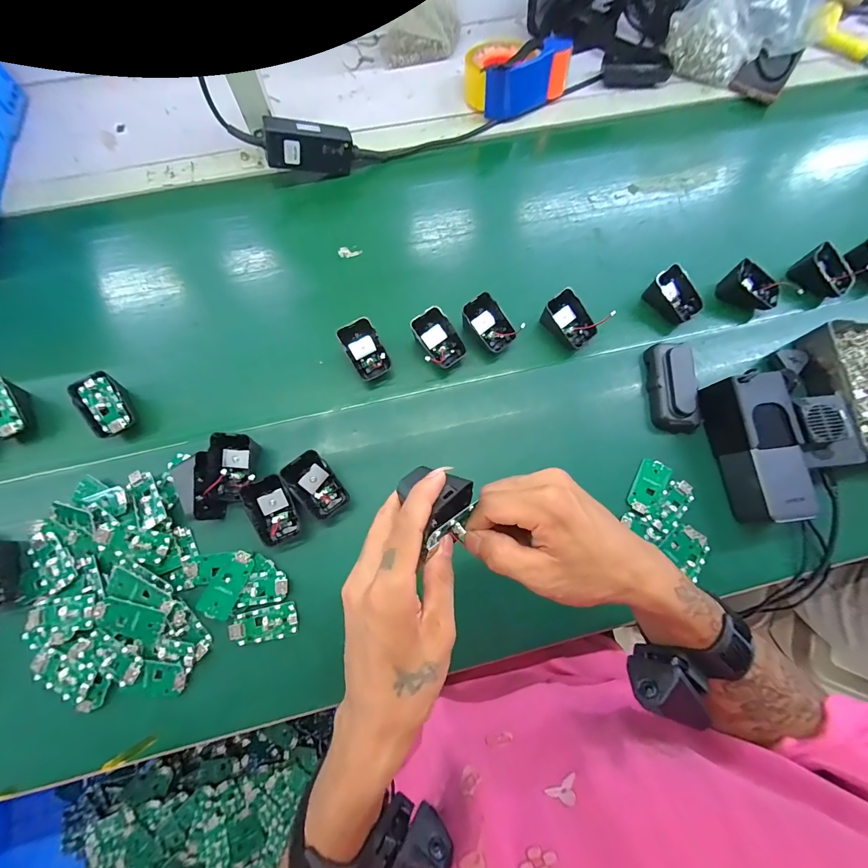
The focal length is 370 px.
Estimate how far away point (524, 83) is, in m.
0.559
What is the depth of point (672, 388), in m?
0.431
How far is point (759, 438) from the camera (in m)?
0.381
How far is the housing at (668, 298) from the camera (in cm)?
48.3
